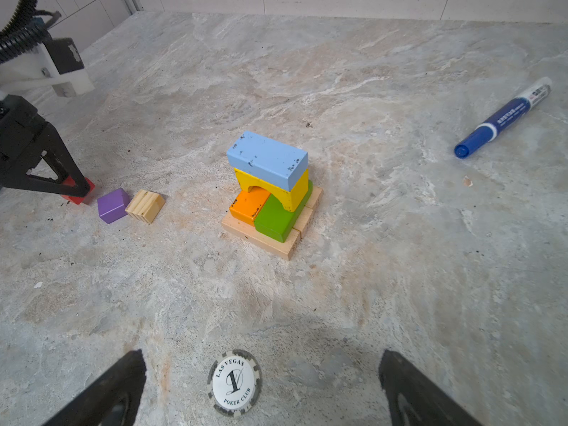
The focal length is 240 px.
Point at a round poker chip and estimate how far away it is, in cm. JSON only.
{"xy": [233, 386], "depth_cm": 17.8}
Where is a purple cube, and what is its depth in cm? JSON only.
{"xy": [114, 201], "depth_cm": 27.7}
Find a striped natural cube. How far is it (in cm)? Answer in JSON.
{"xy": [145, 206], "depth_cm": 26.5}
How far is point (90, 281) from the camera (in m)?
0.247
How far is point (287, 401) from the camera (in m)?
0.170
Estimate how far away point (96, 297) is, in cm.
23.7
